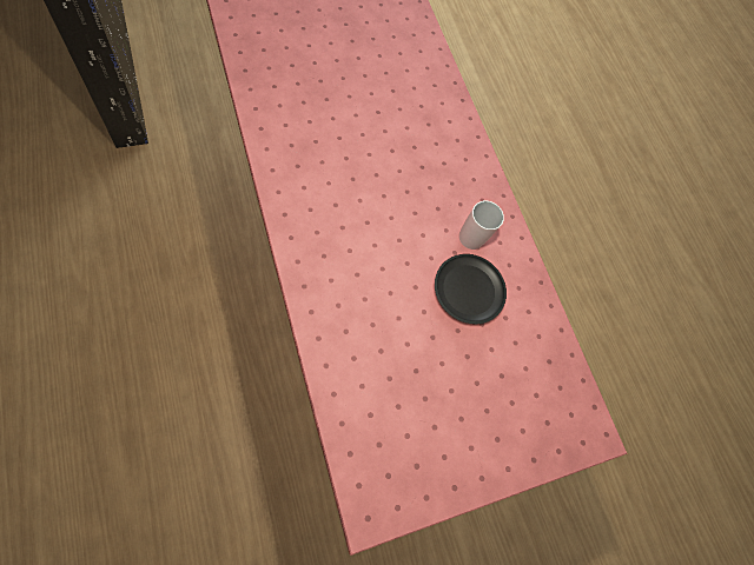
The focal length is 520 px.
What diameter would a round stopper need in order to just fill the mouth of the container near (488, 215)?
Approximately 5.6 cm

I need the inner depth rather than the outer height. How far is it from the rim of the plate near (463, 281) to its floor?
Approximately 0.9 cm

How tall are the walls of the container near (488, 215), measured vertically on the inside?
Approximately 8.8 cm

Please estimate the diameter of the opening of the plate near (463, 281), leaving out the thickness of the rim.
Approximately 13.1 cm

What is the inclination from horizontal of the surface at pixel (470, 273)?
Approximately 0 deg

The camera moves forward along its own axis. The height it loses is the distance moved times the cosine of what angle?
Approximately 24 deg

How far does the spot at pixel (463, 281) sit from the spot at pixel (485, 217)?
Approximately 13.2 cm

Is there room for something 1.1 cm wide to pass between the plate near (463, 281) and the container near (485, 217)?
Yep

